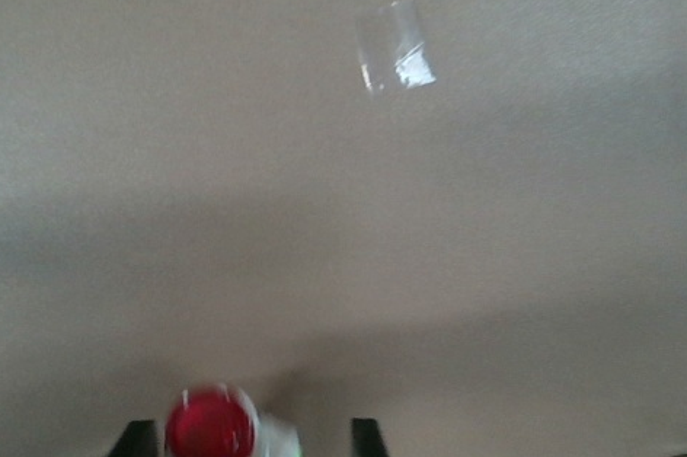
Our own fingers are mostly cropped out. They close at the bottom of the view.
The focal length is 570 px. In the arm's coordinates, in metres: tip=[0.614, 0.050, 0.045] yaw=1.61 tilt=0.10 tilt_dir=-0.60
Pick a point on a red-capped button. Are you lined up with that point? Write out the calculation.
Red-capped button: pixel (211, 435)
Going straight down, the gripper lands at: (257, 435)
Gap right in the image: about -0.013 m
Gap up in the image: about 0.002 m
Image right, in the arm's axes = (cos(yaw), sin(yaw)) = (cos(1.61), sin(1.61)) = (-0.039, 0.999)
Image up, in the arm's axes = (-sin(yaw), cos(yaw)) = (-0.999, -0.039)
Move = gap right * image right + gap up * image up = -0.013 * (-0.039, 0.999) + 0.002 * (-0.999, -0.039) = (-0.001, -0.013) m
Goal = tip + move = (0.614, 0.050) + (-0.001, -0.013) = (0.613, 0.037) m
Length of the move = sqrt((-0.001)^2 + (-0.013)^2) = 0.013 m
Lined up (within 0.02 m)? 0.013 < 0.02, so yes
